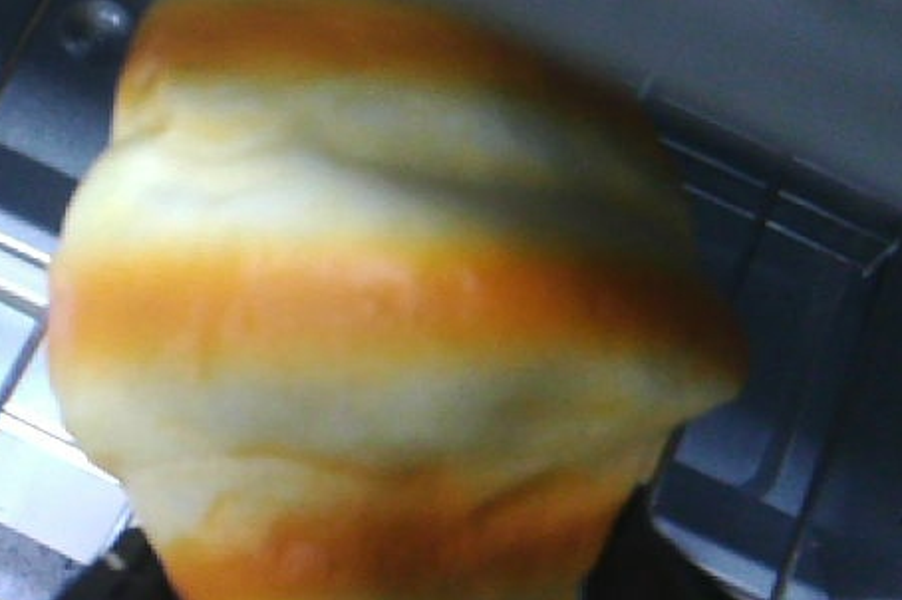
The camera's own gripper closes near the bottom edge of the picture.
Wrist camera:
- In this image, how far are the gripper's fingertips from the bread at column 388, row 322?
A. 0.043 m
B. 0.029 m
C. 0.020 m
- A. 0.043 m
